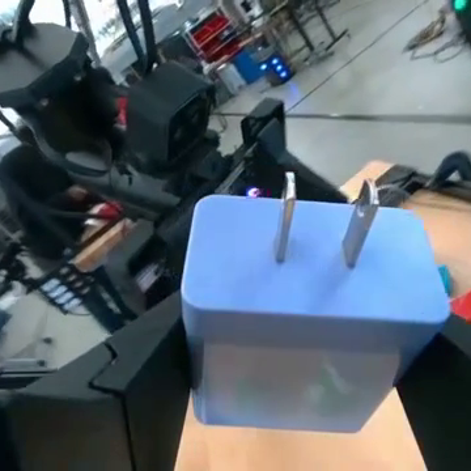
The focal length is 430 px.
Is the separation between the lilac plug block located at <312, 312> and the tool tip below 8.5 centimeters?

Yes.

